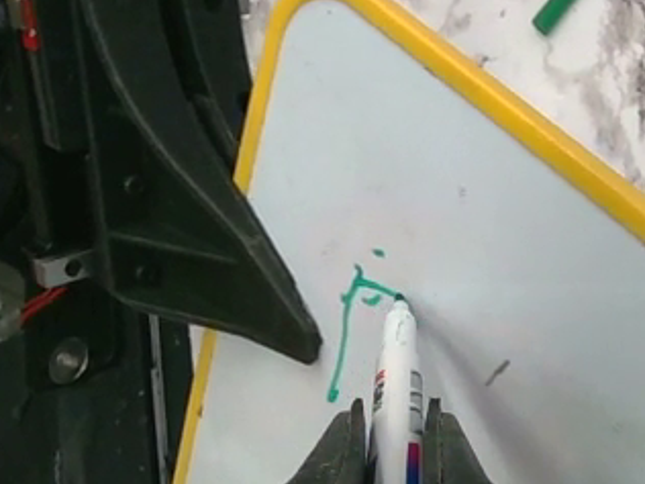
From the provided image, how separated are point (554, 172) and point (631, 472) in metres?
0.07

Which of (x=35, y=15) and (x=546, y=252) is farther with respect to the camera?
(x=35, y=15)

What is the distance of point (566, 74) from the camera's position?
450 millimetres

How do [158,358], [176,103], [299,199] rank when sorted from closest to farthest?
[299,199]
[176,103]
[158,358]

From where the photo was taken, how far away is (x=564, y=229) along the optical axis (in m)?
0.16

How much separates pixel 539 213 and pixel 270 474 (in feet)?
0.52

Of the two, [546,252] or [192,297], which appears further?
[192,297]

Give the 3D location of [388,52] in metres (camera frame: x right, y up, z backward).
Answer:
(0.016, 0.043, -0.187)

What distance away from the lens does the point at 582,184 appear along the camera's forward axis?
154 millimetres

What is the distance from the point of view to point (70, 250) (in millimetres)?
274

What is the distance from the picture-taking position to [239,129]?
0.846ft

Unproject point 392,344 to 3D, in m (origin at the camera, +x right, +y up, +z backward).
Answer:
(0.015, -0.022, -0.170)

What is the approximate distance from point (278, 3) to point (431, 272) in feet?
0.26

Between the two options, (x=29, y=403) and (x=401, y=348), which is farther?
(x=29, y=403)

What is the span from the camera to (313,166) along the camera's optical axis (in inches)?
8.61

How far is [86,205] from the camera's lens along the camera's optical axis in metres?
0.28

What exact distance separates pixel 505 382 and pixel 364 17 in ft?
0.30

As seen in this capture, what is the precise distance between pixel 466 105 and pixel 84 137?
0.13 meters

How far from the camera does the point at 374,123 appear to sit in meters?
0.20

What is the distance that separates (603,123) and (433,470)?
13.66 inches

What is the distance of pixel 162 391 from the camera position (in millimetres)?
497

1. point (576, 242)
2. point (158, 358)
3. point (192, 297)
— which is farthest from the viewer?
point (158, 358)

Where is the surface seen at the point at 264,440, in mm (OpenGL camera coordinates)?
(-20, -68, -277)
